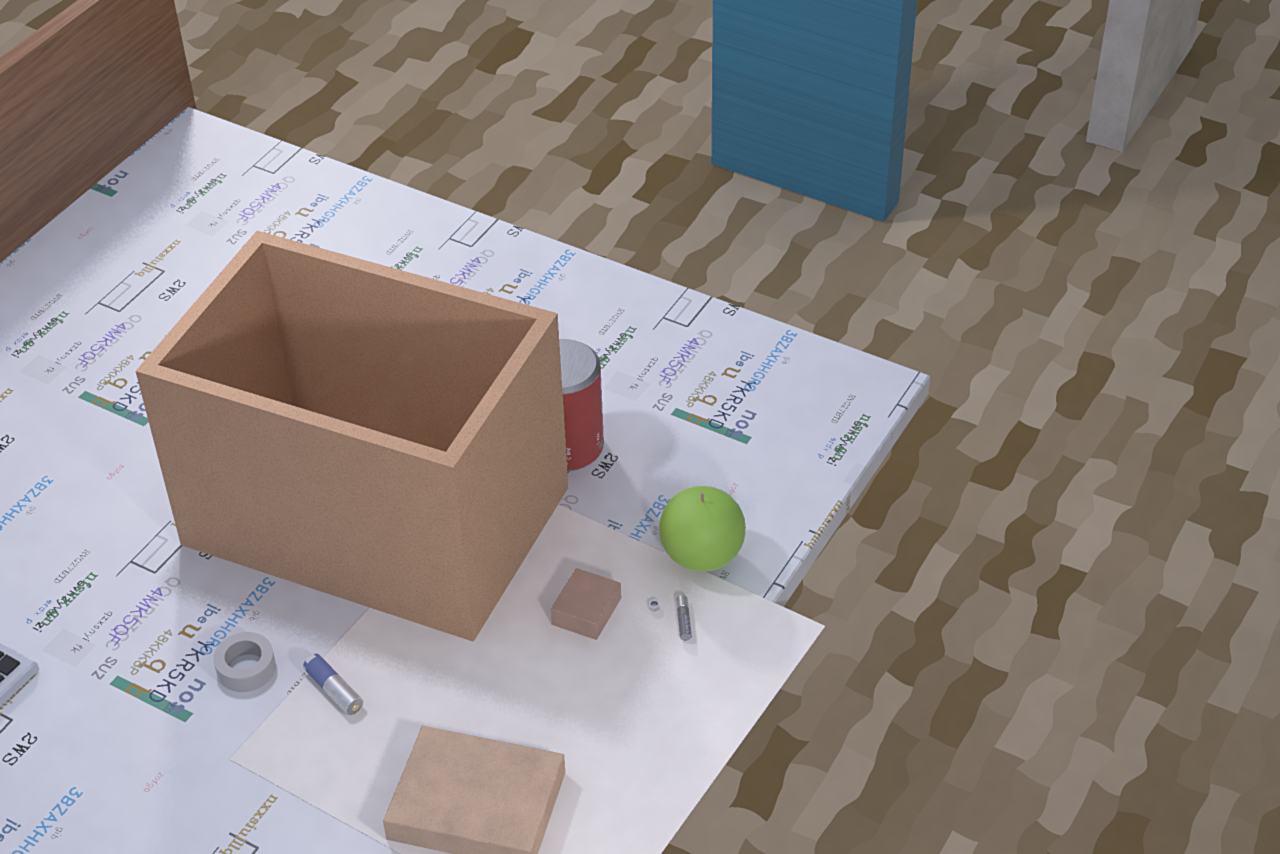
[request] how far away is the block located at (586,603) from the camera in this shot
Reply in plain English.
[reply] About 5.9 ft from the camera.
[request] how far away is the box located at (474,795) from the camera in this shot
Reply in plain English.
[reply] About 5.4 ft from the camera.
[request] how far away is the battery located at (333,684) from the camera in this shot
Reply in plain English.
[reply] About 5.8 ft from the camera.
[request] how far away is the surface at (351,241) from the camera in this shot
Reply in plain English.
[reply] About 7.2 ft from the camera.
